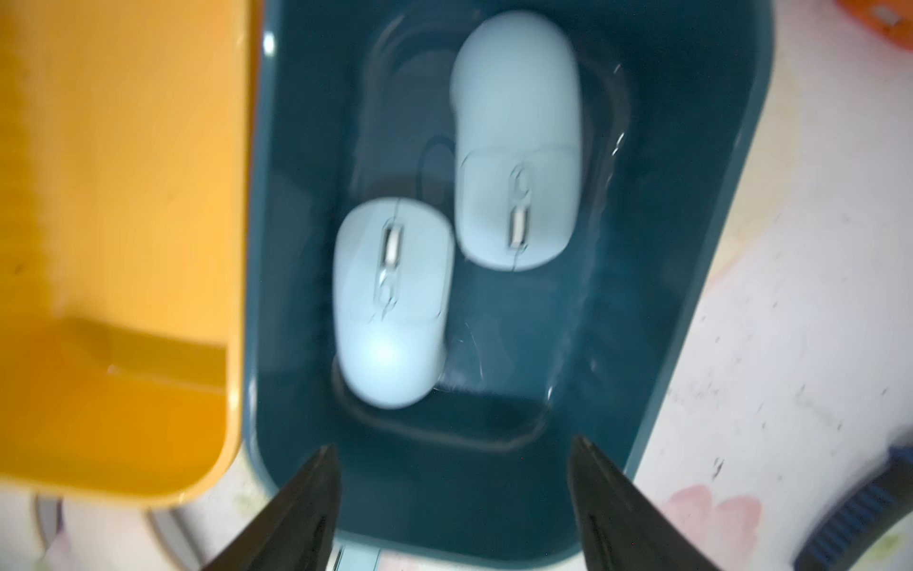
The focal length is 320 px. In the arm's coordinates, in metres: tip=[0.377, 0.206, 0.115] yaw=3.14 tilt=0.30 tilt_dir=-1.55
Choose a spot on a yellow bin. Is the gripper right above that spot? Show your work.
Yellow bin: pixel (123, 222)
Spot straight below the gripper: (455, 344)
Gap right in the image ≈ -0.189 m
Gap up in the image ≈ 0.066 m
Image right, in the arm's axes = (cos(yaw), sin(yaw)) = (cos(3.14), sin(3.14)) = (-1.000, 0.002)
Image up, in the arm's axes = (-sin(yaw), cos(yaw)) = (-0.002, -1.000)
Move = gap right · image right + gap up · image up = -0.189 · (-1.000, 0.002) + 0.066 · (-0.002, -1.000) = (0.189, -0.066) m
Goal = tip + move = (0.377, 0.206) + (0.189, -0.066) = (0.566, 0.140) m
Distance to move = √(0.189² + (-0.066)²) = 0.200 m
Lined up (within 0.02 m)? 0.200 ≥ 0.02, so no
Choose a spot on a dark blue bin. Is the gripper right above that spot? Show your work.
Dark blue bin: pixel (296, 123)
Spot straight below the gripper: (455, 344)
Gap right in the image ≈ -0.059 m
Gap up in the image ≈ 0.100 m
Image right, in the arm's axes = (cos(yaw), sin(yaw)) = (cos(3.14), sin(3.14)) = (-1.000, 0.002)
Image up, in the arm's axes = (-sin(yaw), cos(yaw)) = (-0.002, -1.000)
Move = gap right · image right + gap up · image up = -0.059 · (-1.000, 0.002) + 0.100 · (-0.002, -1.000) = (0.059, -0.100) m
Goal = tip + move = (0.377, 0.206) + (0.059, -0.100) = (0.436, 0.106) m
Distance to move = √(0.059² + (-0.100)²) = 0.116 m
Lined up (within 0.02 m)? 0.116 ≥ 0.02, so no
